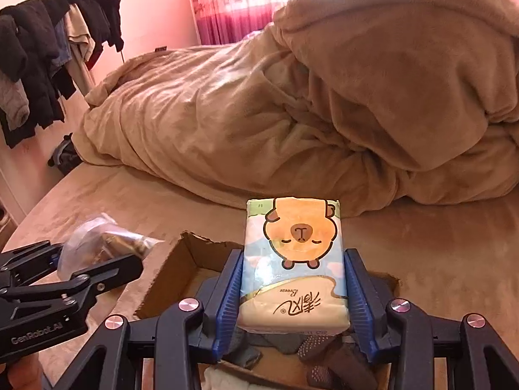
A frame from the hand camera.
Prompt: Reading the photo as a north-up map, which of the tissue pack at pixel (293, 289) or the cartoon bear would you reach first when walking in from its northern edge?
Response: the cartoon bear

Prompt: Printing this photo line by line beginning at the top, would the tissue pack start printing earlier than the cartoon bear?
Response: no

